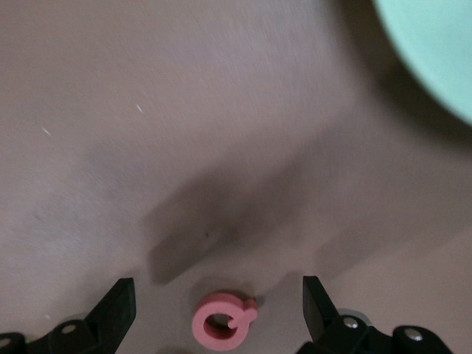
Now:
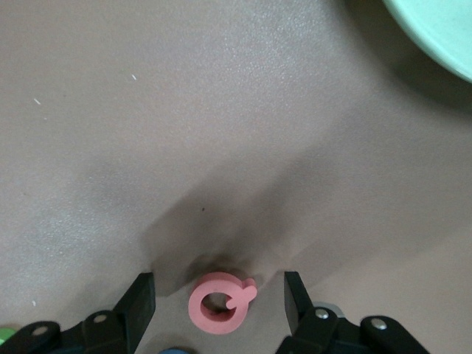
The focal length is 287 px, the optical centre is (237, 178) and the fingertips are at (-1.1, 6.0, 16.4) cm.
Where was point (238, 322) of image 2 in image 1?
[239, 340]
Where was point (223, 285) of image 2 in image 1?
[225, 306]
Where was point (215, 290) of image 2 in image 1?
[217, 311]
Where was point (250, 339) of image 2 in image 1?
out of view
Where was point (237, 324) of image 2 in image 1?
[238, 342]
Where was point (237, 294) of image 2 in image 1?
[238, 315]
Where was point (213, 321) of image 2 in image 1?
[215, 339]
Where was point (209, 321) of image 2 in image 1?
[212, 339]
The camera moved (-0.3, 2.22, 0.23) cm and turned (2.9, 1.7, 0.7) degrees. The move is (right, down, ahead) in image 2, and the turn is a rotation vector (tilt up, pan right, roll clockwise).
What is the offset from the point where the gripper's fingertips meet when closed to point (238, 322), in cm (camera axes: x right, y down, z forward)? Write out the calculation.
In image 1: (239, 340)
Lens distortion: small
Corrected for the turn = (239, 340) rotated by (-2.9, -1.7, -0.7) degrees = (233, 360)
Shift in y = 360 - 322 = 38 px
Pixels from centre = 360 - 178 = 182 px
Depth = (focal length · move down - pixels from centre · move ahead) / shift = (287 · 2.22 - 182 · 0.23) / 38 = (637.14 - 41.86) / 38 = 595.28 / 38 = 15.7 cm
Right of the camera = (x - centre x) · depth / focal length = (238 - 237) · 15.7 / 287 = 0.1 cm
Down from the camera = (y - centre y) · depth / focal length = (322 - 178) · 15.7 / 287 = 7.9 cm
From the fingertips = (right, down, depth) - fingertips = (0.1, 7.9, 15.7) - (-1.1, 6.0, 16.4) = (1.2, 1.9, -0.7) cm
Between the fingers? no
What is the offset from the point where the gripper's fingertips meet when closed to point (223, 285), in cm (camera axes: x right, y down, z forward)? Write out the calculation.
In image 1: (225, 306)
Lens distortion: small
Corrected for the turn = (225, 306) rotated by (-2.9, -1.7, -0.7) degrees = (218, 324)
Shift in y = 324 - 285 = 39 px
Pixels from centre = 324 - 178 = 146 px
Depth = (focal length · move down - pixels from centre · move ahead) / shift = (287 · 2.22 - 146 · 0.23) / 39 = (637.14 - 33.58) / 39 = 603.56 / 39 = 15.5 cm
Right of the camera = (x - centre x) · depth / focal length = (223 - 237) · 15.5 / 287 = -0.8 cm
Down from the camera = (y - centre y) · depth / focal length = (285 - 178) · 15.5 / 287 = 5.8 cm
From the fingertips = (right, down, depth) - fingertips = (-0.8, 5.8, 15.5) - (-1.1, 6.0, 16.4) = (0.3, -0.2, -0.9) cm
Between the fingers? yes
